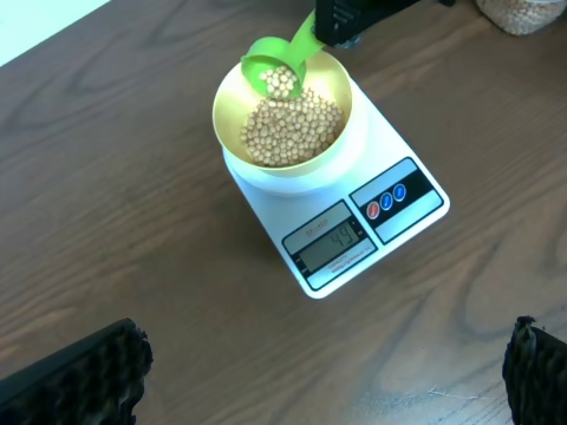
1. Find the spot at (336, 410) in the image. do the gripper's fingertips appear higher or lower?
The gripper's fingertips are higher in the image.
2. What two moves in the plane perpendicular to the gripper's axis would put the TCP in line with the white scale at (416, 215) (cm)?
Shift 7.6 cm right and 7.9 cm down.
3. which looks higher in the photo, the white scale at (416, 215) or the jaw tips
In the photo, the white scale at (416, 215) appears higher than the jaw tips.
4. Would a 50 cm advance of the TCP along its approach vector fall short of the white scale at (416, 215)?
No.
